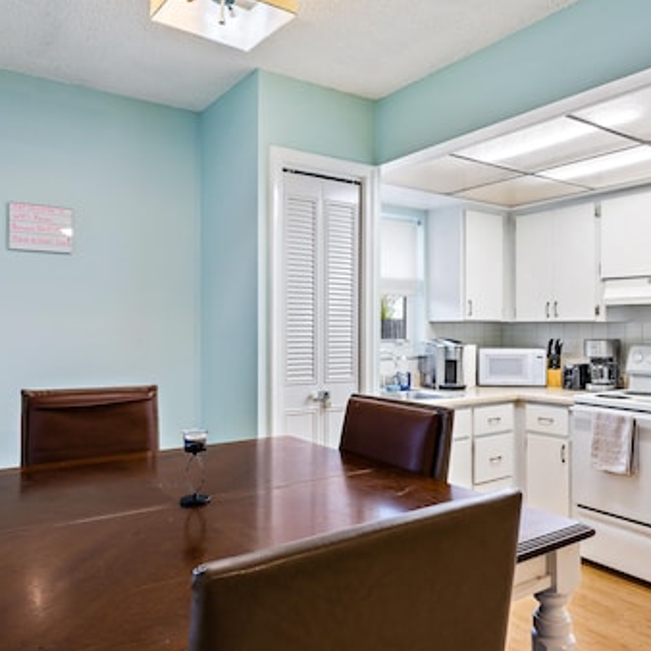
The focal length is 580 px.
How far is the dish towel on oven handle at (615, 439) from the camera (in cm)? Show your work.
Edge pixels: (613, 411), (613, 474)
Physical size ≈ 31.2 cm
Size in pixels = 474 − 411 = 63 px
Distance = focal length × physical size ÷ size in pixels = 580 × 31.2 ÷ 63 = 287.2 cm
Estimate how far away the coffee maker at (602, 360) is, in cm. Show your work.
Edge pixels: (602, 338), (602, 389)
Physical size ≈ 31.8 cm
Size in pixels = 389 − 338 = 51 px
Distance = focal length × physical size ÷ size in pixels = 580 × 31.8 ÷ 51 = 361.6 cm
